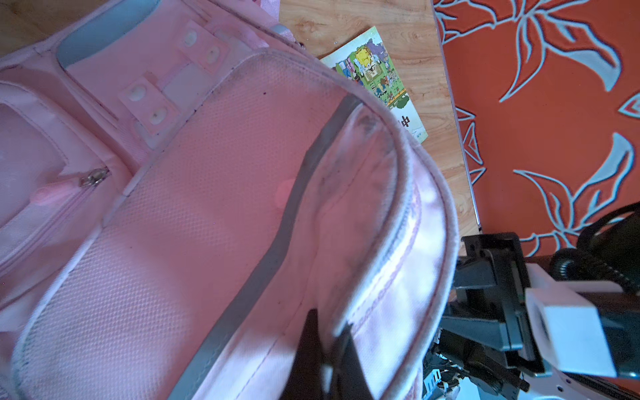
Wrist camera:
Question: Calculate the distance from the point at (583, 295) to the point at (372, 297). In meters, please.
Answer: Looks like 0.125 m.

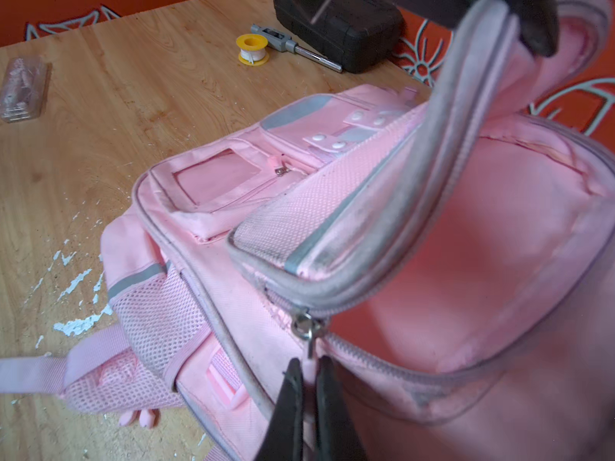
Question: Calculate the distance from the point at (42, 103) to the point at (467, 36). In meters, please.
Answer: Looks like 0.584 m.

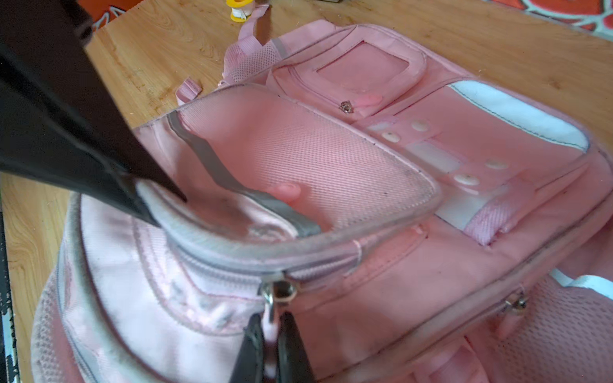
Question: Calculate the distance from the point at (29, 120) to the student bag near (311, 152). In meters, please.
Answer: Looks like 0.122 m.

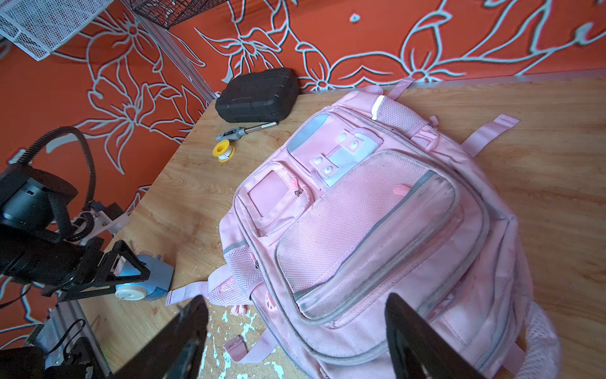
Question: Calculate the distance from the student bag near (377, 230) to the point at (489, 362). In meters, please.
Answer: Looks like 0.126 m.

